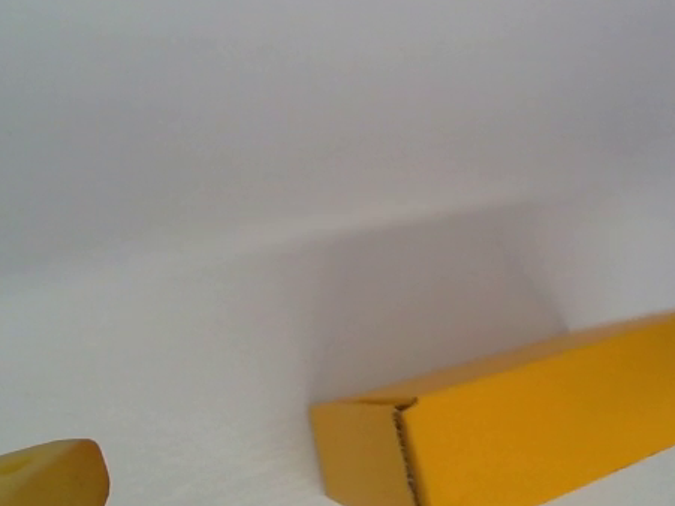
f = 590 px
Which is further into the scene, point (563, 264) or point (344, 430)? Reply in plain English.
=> Comparing point (563, 264) with point (344, 430), the object at greater depth is point (563, 264).
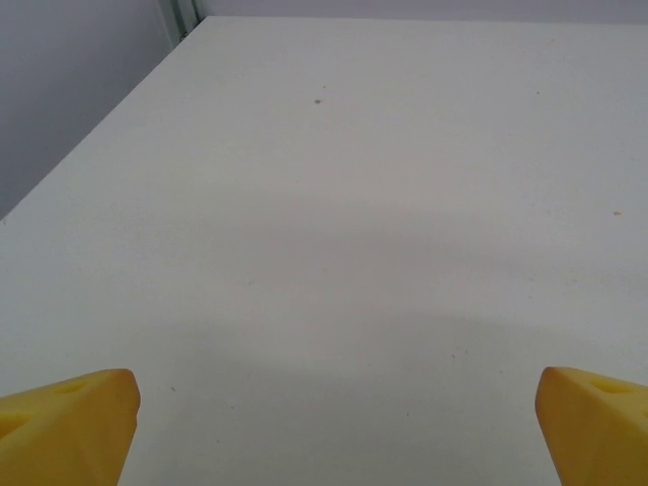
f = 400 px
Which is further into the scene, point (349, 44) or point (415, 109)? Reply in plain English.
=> Comparing point (349, 44) with point (415, 109), the object at greater depth is point (349, 44).
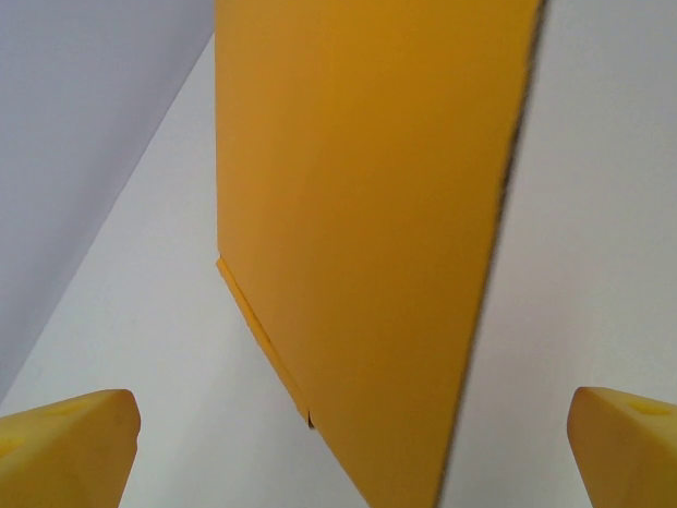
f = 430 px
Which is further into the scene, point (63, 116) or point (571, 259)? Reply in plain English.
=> Comparing point (63, 116) with point (571, 259), the object at greater depth is point (63, 116).
